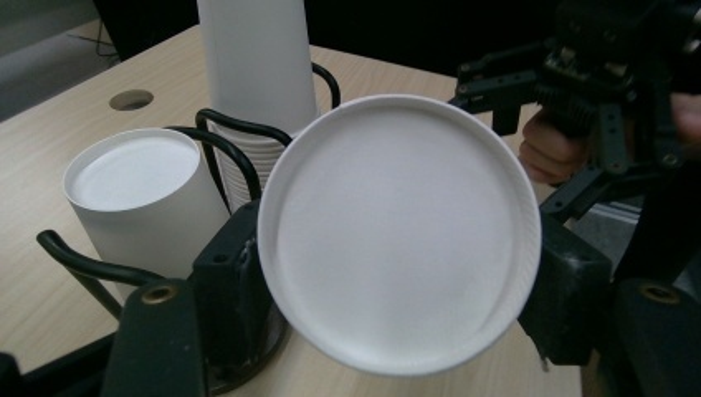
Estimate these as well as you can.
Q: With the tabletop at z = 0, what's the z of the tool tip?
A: 163 millimeters
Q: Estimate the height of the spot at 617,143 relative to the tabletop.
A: 150 millimeters
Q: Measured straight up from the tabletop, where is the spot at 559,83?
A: 154 millimeters
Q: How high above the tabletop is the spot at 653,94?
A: 165 millimeters
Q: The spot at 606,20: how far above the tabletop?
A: 192 millimeters
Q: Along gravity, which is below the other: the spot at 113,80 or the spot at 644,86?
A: The spot at 113,80
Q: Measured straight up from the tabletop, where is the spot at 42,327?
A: 0 millimeters
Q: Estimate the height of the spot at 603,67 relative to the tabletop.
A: 168 millimeters
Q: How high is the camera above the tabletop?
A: 249 millimeters
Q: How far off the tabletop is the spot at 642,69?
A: 169 millimeters
